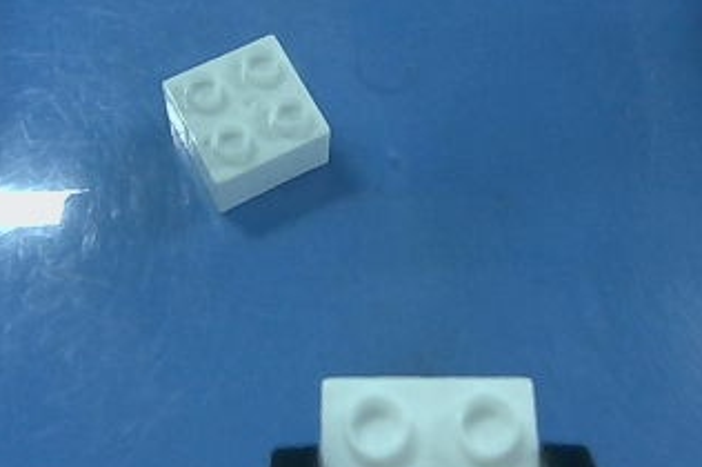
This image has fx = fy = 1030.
[request] Would the block at 243,114 go between two walls 6.7 centimetres apart?
[reply] yes
